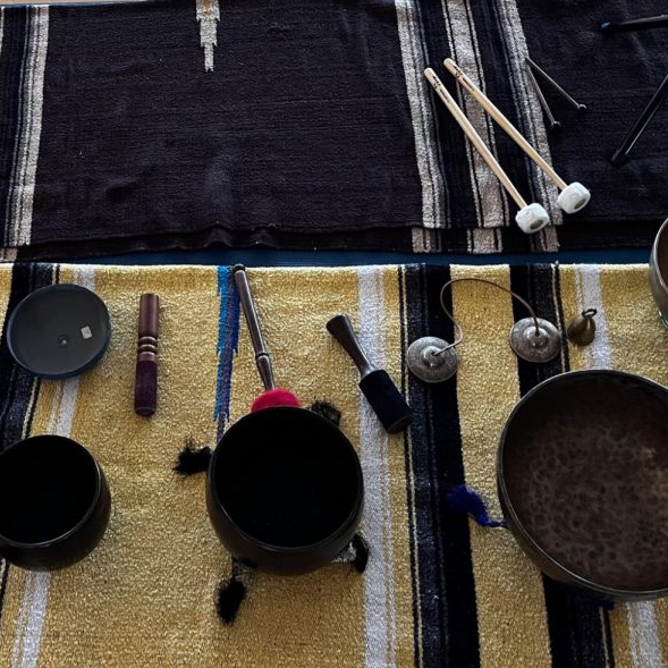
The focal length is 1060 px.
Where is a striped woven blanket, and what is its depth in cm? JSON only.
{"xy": [228, 125], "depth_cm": 169.5}
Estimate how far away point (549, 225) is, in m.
1.539
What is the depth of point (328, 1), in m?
1.849
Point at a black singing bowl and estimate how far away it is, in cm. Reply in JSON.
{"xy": [615, 484], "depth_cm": 124.6}
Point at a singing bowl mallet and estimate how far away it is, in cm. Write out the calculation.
Position in the image: (525, 209)
Opposite edges: (424, 68), (540, 229)
Size in pixels = sqrt((540 - 424)**2 + (229 - 68)**2) = 198 px
Physical size ~ 27.9 cm
Depth = focal length * physical size / size in pixels = 1060 * 27.9 / 198 = 149.4 cm
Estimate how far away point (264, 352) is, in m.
1.374
